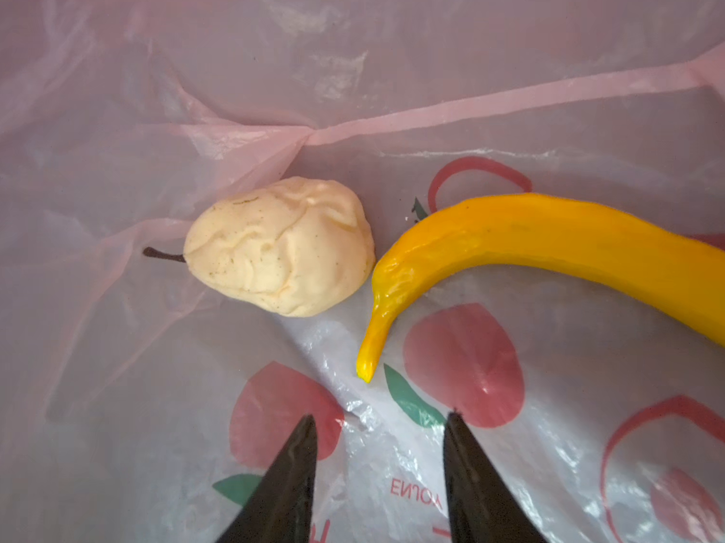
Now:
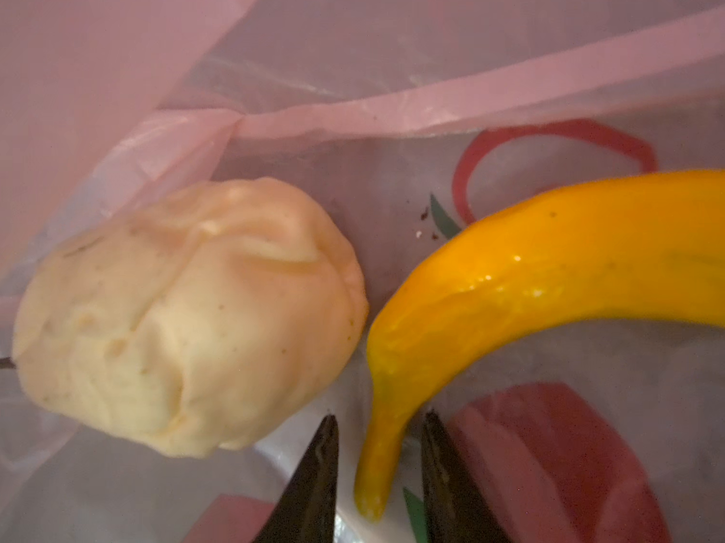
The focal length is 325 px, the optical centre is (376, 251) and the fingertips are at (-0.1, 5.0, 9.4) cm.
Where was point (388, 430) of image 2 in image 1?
[381, 324]
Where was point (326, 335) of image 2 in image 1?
[355, 264]
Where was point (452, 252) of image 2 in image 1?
[422, 225]
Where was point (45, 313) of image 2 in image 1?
[214, 230]
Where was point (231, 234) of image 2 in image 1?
[321, 205]
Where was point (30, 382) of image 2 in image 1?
[197, 266]
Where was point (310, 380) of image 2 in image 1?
[344, 284]
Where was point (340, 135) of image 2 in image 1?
[366, 150]
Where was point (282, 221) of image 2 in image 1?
[343, 204]
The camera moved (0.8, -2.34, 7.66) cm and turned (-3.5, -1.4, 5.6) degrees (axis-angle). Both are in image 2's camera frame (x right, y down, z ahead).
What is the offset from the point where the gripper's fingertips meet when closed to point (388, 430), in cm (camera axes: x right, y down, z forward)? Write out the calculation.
Match in image 1: (381, 324)
Lens distortion: small
Without the rotation = (381, 324) rotated by (3.5, 1.4, -5.6) degrees = (395, 302)
Parallax in y = 302 - 430 = -128 px
Pixels from centre = 302 - 251 = 51 px
Depth = (focal length * move down - pixels from centre * move ahead) / parallax = (325 * (-2.34) - 51 * 7.66) / (-128) = (-760.5 - 390.66) / (-128) = -1151.16 / (-128) = 9.0 cm
Right of the camera: about 0.4 cm
Down from the camera: about 4.7 cm
Offset = (right, down, depth) - fingertips = (0.4, 4.7, 9.0) - (-0.1, 5.0, 9.4) = (0.5, -0.3, -0.4) cm
Would the fingertips close on that exact spot? yes
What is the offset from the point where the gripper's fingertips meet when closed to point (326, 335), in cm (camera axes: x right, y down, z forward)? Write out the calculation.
Match in image 1: (355, 264)
Lens distortion: small
Without the rotation = (355, 264) rotated by (3.5, 1.4, -5.6) degrees = (363, 246)
Parallax in y = 246 - 335 = -89 px
Pixels from centre = 246 - 251 = -5 px
Depth = (focal length * move down - pixels from centre * move ahead) / parallax = (325 * (-2.34) - (-5) * 7.66) / (-89) = (-760.5 - (-38.3)) / (-89) = -722.2 / (-89) = 8.1 cm
Right of the camera = (x - centre x) * depth / focal length = (326 - 376) * 8.1 / 325 = -1.2 cm
Down from the camera = (y - centre y) * depth / focal length = (335 - 251) * 8.1 / 325 = 2.1 cm
Offset = (right, down, depth) - fingertips = (-1.2, 2.1, 8.1) - (-0.1, 5.0, 9.4) = (-1.1, -2.9, -1.3) cm
Would the fingertips close on that exact spot? no
